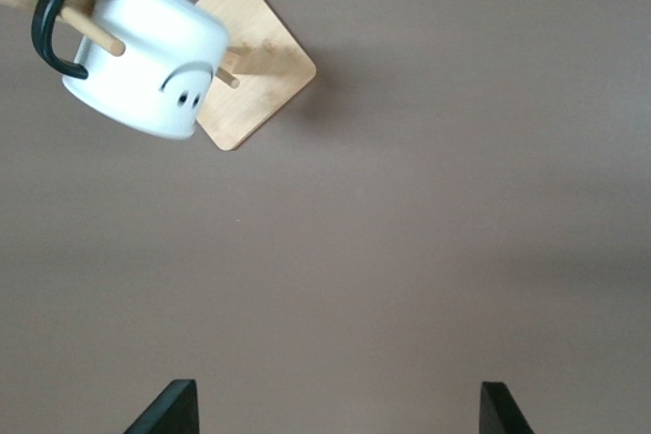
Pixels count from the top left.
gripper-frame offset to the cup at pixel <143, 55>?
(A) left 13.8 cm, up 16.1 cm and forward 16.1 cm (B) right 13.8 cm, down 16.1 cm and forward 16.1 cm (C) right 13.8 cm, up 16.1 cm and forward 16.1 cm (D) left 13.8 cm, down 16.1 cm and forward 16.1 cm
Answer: (A) left 13.8 cm, up 16.1 cm and forward 16.1 cm
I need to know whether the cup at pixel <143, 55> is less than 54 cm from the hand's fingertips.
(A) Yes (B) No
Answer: (A) Yes
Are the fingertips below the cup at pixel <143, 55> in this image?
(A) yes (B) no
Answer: (A) yes
